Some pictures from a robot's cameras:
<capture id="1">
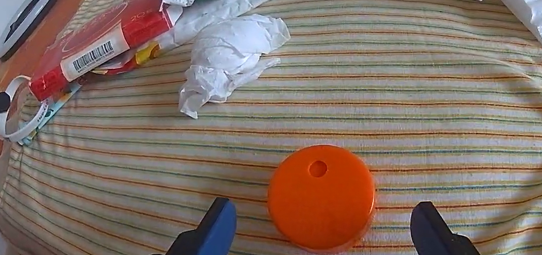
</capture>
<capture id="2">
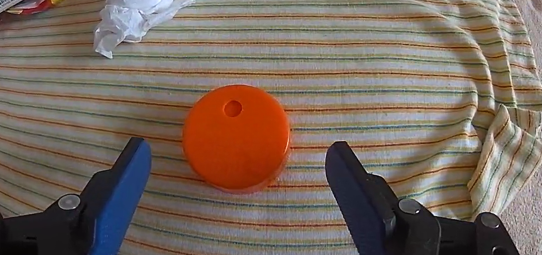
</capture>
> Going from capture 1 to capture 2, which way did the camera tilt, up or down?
down
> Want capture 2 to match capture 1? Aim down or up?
up
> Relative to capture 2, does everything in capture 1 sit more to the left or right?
right
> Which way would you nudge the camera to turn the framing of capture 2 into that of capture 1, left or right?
left
